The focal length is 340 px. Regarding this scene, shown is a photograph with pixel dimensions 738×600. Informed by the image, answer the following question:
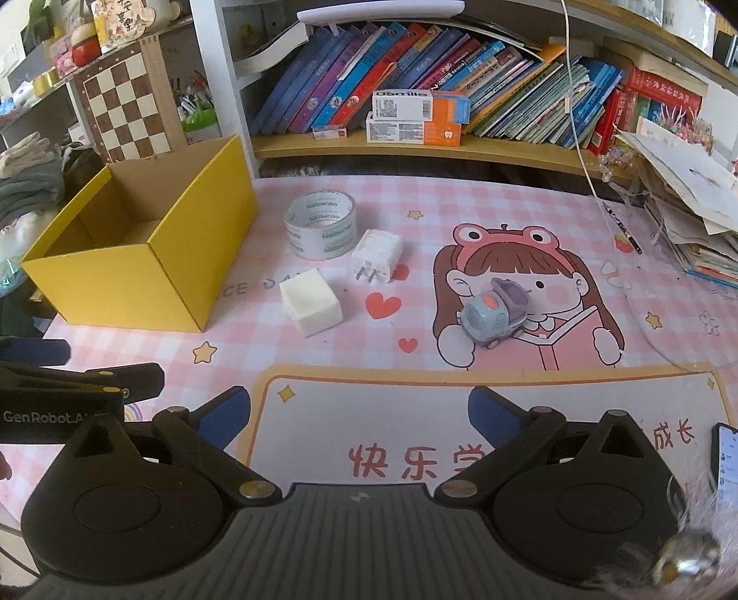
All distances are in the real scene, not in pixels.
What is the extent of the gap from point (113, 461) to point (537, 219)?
48.3 centimetres

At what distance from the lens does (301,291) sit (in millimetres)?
307

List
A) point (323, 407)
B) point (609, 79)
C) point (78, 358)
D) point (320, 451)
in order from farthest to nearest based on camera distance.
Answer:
1. point (609, 79)
2. point (78, 358)
3. point (323, 407)
4. point (320, 451)

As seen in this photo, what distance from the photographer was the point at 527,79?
407mm

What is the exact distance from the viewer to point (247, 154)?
491mm

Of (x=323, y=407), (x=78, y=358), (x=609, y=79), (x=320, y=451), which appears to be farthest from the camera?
(x=609, y=79)

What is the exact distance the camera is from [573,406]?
0.788 feet

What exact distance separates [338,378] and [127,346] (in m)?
0.237

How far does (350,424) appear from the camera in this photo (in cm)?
25.1

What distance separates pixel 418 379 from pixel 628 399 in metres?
0.204

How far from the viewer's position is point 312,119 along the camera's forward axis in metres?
0.519

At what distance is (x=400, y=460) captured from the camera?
0.230 metres

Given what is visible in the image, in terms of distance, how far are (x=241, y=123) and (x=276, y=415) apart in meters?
0.429

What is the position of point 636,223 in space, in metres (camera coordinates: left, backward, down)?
(-0.444, -0.403, -0.134)

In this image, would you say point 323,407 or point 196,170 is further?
point 196,170

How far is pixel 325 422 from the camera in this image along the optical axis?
0.254m

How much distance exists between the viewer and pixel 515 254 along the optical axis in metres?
0.364

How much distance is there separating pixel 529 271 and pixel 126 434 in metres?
0.380

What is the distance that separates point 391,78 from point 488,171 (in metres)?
0.299

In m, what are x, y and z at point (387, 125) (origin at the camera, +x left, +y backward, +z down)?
(-0.045, -0.463, -0.272)

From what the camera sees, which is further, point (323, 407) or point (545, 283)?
point (545, 283)

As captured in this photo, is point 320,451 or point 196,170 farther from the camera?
point 196,170

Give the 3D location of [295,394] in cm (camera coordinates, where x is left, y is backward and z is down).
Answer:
(5.0, -27.1, 7.1)
